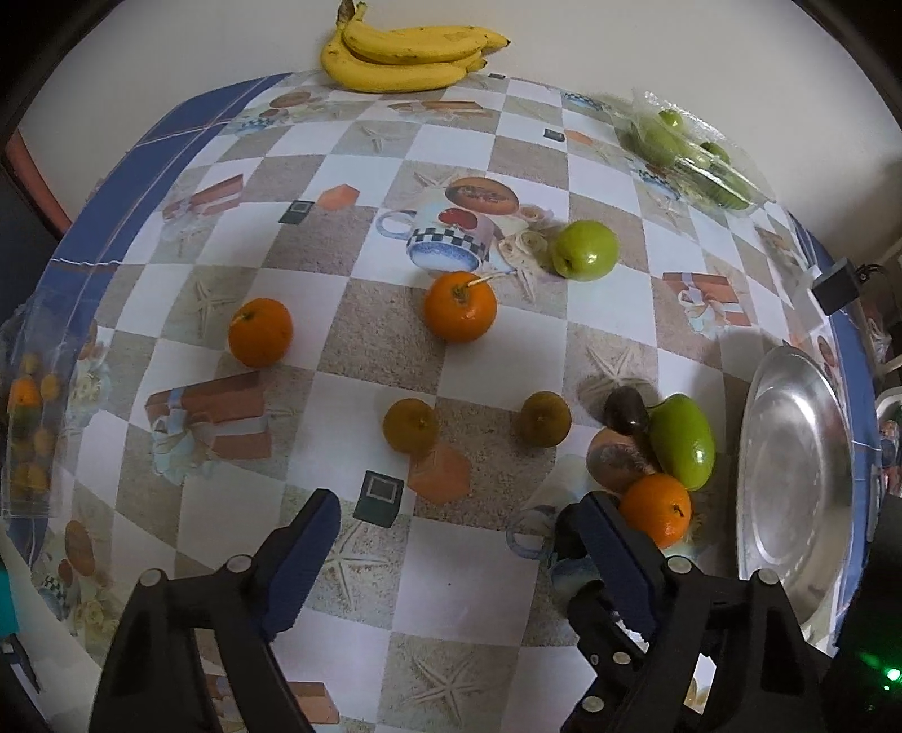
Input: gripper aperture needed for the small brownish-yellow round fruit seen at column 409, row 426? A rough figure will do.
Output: About 1 in.
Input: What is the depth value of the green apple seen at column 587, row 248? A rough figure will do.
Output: About 7 in.
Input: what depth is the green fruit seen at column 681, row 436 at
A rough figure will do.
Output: Roughly 6 in from the viewpoint.
